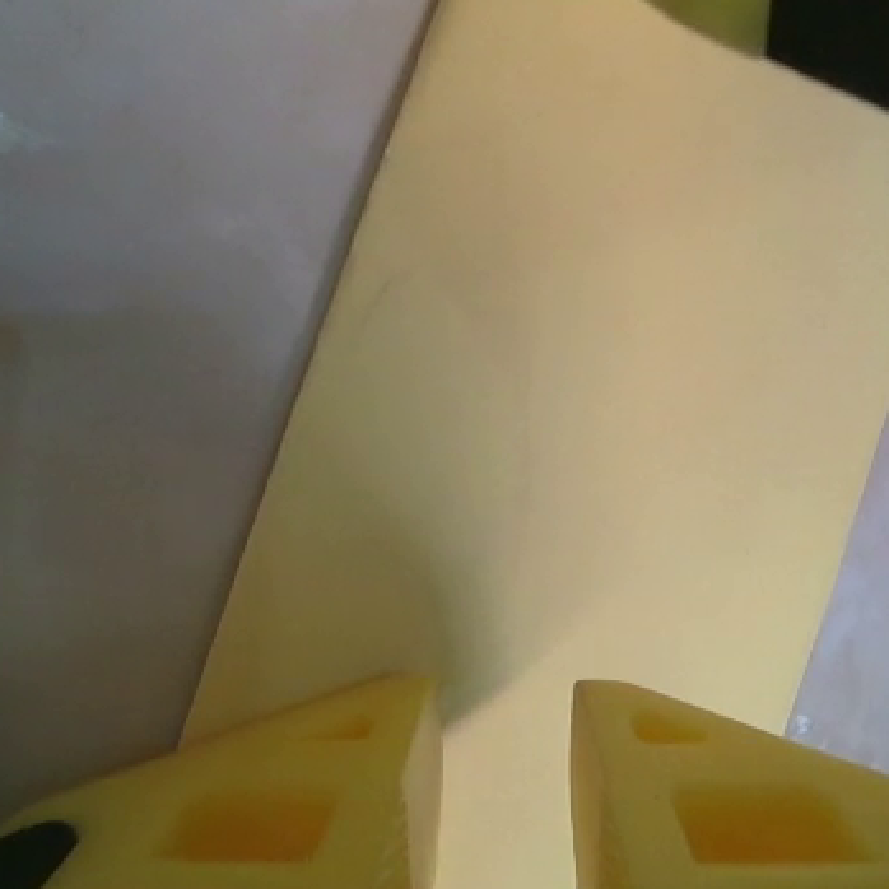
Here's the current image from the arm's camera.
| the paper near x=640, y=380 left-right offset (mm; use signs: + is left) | -14 |
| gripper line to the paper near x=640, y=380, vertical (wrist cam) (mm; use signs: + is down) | -23 |
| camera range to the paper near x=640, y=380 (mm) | 106 |
